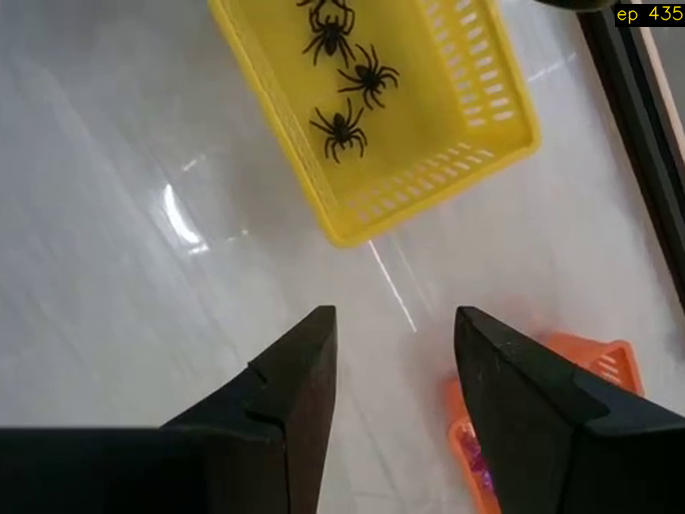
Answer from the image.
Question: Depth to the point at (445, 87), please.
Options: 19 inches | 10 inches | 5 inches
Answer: 10 inches

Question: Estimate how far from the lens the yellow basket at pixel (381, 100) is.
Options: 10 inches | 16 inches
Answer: 10 inches

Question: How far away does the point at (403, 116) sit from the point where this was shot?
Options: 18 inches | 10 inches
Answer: 10 inches

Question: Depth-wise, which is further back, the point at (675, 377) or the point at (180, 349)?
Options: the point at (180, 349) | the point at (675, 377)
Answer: the point at (675, 377)

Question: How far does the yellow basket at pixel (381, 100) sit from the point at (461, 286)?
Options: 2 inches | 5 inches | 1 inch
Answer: 5 inches

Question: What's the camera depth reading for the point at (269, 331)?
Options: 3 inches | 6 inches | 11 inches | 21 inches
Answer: 11 inches

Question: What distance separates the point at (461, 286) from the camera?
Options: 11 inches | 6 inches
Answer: 11 inches

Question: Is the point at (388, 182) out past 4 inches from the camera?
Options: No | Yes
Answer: Yes

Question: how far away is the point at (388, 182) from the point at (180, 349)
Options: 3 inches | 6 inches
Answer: 6 inches

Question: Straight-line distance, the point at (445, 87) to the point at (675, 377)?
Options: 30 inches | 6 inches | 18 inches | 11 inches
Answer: 11 inches

